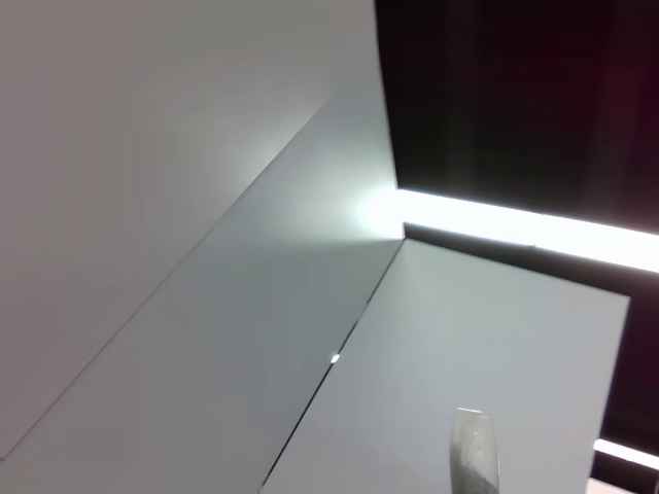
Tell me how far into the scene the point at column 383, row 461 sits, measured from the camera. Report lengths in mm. 921 millimetres
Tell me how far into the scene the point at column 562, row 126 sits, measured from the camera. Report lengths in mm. 2346 millimetres
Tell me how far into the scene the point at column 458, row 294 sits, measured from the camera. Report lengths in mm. 1191 millimetres
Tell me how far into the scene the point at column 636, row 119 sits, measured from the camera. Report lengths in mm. 2137 millimetres
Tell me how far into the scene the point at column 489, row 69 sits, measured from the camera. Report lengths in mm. 2372 millimetres
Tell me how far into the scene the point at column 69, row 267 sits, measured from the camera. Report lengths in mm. 535 millimetres
